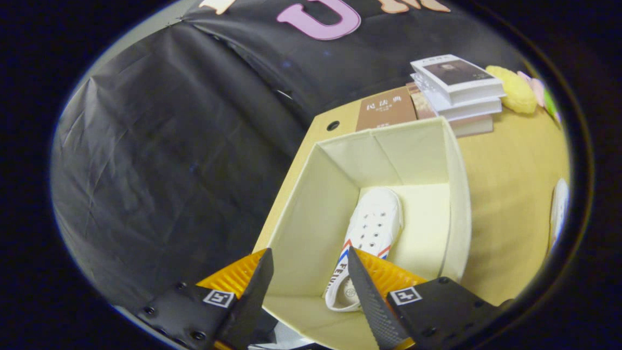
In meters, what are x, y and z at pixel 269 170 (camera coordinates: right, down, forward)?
(-0.223, -0.029, 0.925)

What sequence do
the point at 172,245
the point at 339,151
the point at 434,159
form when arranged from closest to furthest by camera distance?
1. the point at 434,159
2. the point at 339,151
3. the point at 172,245

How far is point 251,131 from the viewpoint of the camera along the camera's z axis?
2.852ft

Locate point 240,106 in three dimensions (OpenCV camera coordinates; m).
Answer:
(-0.377, -0.423, 0.833)

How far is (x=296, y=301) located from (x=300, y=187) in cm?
19.2

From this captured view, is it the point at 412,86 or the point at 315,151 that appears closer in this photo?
the point at 315,151

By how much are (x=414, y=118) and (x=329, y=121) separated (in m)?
0.412

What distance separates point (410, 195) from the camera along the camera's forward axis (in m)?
0.260

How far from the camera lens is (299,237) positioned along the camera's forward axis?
0.770ft

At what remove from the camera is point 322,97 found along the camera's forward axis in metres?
0.828

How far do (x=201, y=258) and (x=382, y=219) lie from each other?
809 millimetres

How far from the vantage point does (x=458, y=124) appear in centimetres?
25.3

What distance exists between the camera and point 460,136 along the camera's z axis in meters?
0.270

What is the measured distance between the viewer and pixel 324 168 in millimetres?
285

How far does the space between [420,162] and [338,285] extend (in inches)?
8.92

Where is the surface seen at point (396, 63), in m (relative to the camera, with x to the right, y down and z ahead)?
(0.344, -0.531, 0.523)

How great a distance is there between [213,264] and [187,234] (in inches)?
8.12

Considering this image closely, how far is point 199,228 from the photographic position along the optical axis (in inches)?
26.16

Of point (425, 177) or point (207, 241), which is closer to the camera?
point (425, 177)

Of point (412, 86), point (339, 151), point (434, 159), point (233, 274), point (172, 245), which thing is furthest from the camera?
point (172, 245)

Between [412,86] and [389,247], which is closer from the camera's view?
[389,247]

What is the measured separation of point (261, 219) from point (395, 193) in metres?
0.758

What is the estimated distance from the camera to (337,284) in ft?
0.643
